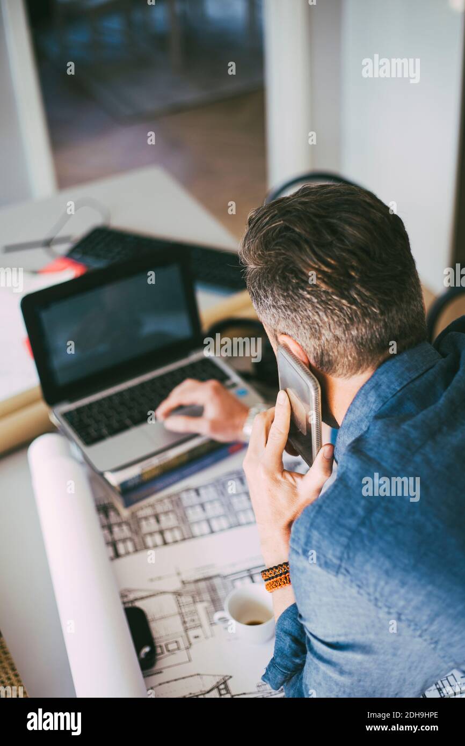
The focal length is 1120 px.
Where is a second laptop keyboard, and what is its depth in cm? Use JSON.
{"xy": [135, 403], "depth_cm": 153.3}
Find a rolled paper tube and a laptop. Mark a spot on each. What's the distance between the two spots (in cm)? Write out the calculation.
Rolled paper tube: pixel (81, 577), depth: about 129.1 cm
Laptop: pixel (122, 357), depth: about 156.0 cm
Offset in the image plane: about 25.9 cm
Depth offset = 156.0 - 129.1 = 26.9 cm
Total distance = sqrt(offset in the image plane^2 + depth offset^2) = sqrt(25.9^2 + 26.9^2) = 37.3 cm
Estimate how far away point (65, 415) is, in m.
1.508
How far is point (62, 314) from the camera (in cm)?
148.5
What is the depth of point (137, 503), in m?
1.458
